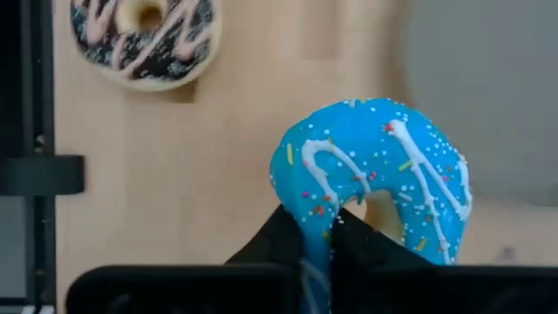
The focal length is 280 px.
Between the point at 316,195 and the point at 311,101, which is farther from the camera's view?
the point at 311,101

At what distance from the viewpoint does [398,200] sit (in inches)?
3.41

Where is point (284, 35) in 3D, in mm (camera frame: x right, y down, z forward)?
(3, -79, 180)

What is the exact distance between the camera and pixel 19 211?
18.4 cm

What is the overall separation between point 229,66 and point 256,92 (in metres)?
0.02

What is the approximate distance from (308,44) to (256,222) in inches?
4.75

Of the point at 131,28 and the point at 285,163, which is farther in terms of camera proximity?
the point at 131,28

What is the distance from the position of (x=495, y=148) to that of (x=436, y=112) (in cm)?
4.6

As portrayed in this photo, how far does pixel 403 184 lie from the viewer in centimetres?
8.4

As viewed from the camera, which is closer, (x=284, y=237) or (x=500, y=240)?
(x=284, y=237)

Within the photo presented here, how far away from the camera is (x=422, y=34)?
7.05 inches

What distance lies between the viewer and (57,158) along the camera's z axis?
175 mm

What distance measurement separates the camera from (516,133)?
0.18 m

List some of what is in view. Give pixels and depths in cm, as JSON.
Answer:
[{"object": "blue donut", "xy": [375, 174], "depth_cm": 8.3}]

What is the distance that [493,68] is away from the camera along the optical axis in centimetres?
18.1

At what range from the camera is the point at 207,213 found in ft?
0.61

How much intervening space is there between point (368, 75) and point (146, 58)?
0.13m

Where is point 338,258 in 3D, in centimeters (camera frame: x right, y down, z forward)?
(1.5, 2.6, 7.3)
